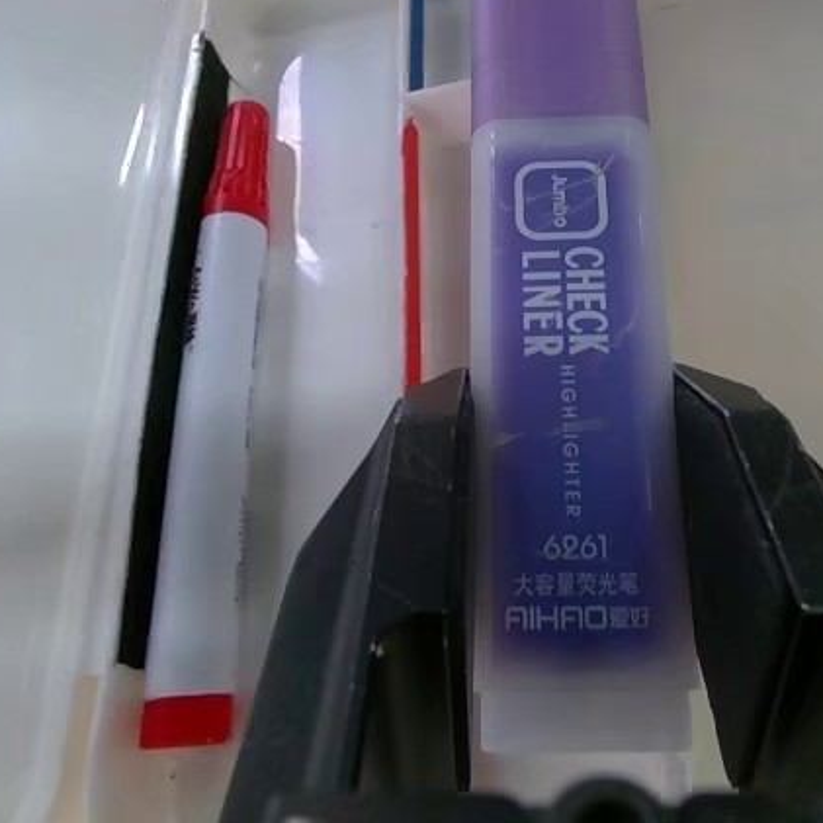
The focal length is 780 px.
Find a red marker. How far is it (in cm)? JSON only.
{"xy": [194, 638], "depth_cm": 12.8}
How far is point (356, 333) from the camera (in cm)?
15.0
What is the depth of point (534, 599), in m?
0.083
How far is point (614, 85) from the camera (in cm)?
10.6
